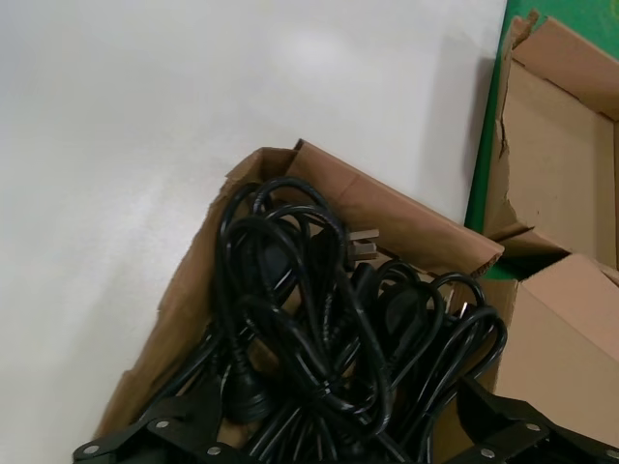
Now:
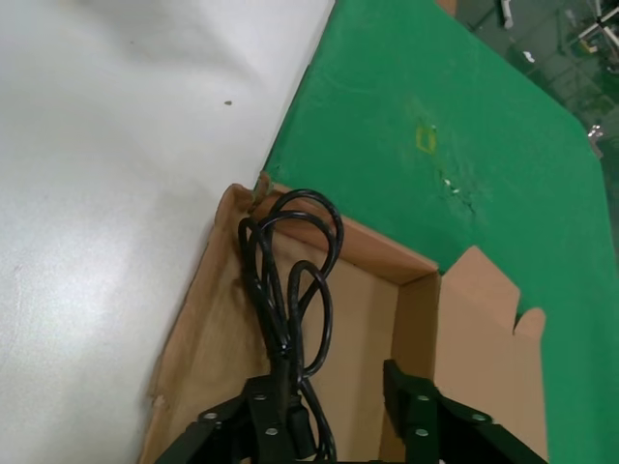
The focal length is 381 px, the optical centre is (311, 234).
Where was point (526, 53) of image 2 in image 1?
out of view
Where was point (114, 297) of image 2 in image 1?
[433, 101]
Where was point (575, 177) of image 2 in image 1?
out of view
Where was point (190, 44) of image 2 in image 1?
out of view
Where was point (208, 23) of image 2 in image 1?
out of view
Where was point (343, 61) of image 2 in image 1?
out of view
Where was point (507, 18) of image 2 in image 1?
out of view
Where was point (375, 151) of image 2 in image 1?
[581, 16]
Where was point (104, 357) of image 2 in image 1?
[436, 138]
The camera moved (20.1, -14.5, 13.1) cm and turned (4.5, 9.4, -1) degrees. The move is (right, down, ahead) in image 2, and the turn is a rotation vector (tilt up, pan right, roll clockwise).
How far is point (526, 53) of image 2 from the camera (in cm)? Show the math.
Same point in image 1: out of view, so can't triangulate
Depth ~ 270.9 cm
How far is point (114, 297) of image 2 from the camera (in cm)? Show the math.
Same point in image 1: (433, 101)
Lens distortion: small
Without the rotation = (433, 101) rotated by (-4.5, -9.4, 1) degrees = (367, 140)
Parallax in x = 367 - 114 = 253 px
Pixels from centre = 367 - 311 = 56 px
Depth = (focal length * move right - pixels from centre * move ahead) / parallax = (381 * 20.1 - 56 * 13.1) / 253 = (7658.1 - 733.6) / 253 = 6924.5 / 253 = 27.4 cm
